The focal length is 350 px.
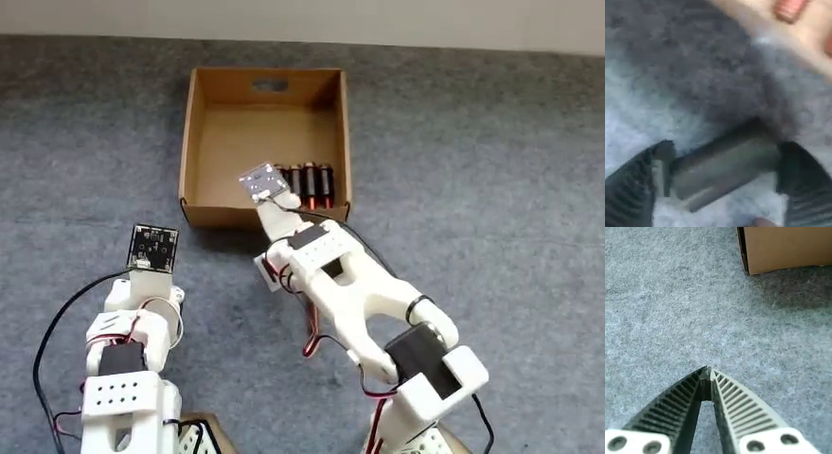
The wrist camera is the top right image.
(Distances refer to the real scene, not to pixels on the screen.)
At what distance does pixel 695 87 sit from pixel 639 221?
4.8 centimetres

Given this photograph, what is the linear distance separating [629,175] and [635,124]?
24mm

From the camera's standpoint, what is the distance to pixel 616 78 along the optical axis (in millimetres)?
120

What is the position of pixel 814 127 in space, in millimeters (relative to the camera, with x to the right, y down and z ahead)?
(34, 5, 123)

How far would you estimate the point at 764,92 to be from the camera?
12.1 centimetres

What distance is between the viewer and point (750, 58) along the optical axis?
118 millimetres

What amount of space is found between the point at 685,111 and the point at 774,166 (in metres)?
0.04

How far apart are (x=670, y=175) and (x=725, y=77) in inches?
1.45

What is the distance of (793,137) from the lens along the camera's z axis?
124mm

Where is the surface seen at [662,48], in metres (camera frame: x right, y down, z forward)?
(-0.019, -0.022, 0.118)

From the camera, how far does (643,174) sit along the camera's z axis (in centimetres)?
10.6

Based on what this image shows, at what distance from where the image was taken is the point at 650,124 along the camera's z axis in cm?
12.4

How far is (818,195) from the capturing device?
95mm

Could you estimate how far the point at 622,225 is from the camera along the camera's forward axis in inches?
3.50

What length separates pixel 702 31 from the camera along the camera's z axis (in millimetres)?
116

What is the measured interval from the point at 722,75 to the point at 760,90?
0.01 m

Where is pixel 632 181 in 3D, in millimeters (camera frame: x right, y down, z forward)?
(-24, 19, 103)
